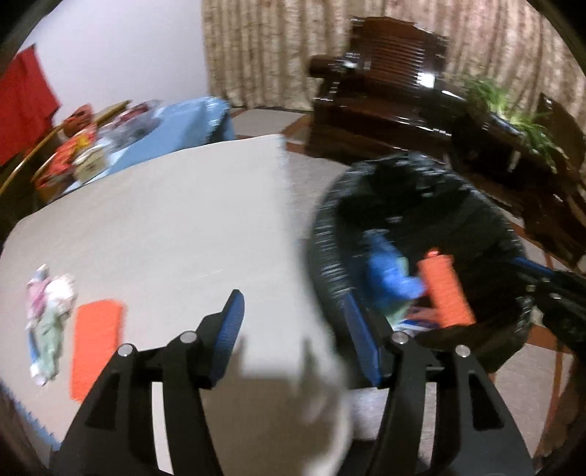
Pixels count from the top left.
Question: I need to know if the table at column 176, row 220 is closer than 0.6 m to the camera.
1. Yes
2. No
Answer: 1.

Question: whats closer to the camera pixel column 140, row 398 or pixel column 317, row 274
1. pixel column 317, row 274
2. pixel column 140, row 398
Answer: 2.

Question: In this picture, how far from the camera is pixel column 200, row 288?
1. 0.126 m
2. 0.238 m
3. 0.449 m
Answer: 2.

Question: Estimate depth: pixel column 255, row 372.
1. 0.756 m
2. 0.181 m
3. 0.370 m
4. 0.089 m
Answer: 2.

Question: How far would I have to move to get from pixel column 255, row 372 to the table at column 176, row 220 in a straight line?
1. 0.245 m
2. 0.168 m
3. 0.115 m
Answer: 1.

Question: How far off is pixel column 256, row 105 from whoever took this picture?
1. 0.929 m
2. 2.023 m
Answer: 2.

